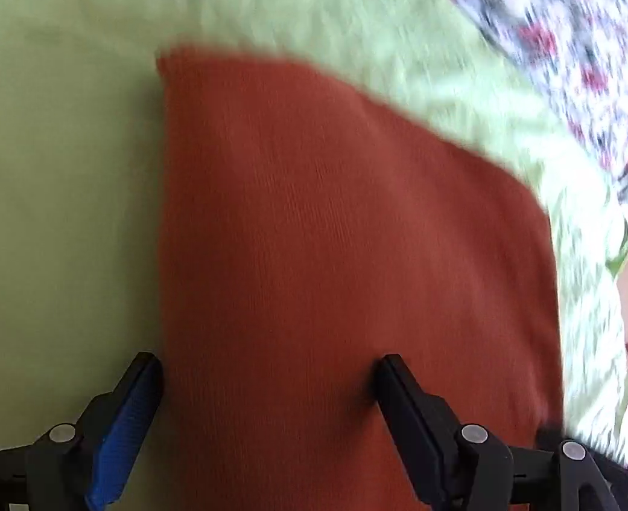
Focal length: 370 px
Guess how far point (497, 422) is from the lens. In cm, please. Close to 15.8 centimetres.
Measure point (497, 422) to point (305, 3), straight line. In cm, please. About 24.5 centimetres, straight-line.
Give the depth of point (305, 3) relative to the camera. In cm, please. 17.6 centimetres from the camera.
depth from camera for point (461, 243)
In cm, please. 17.8 centimetres, roughly.
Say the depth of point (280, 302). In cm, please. 10.7 centimetres, roughly.
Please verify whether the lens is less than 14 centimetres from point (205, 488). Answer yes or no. Yes
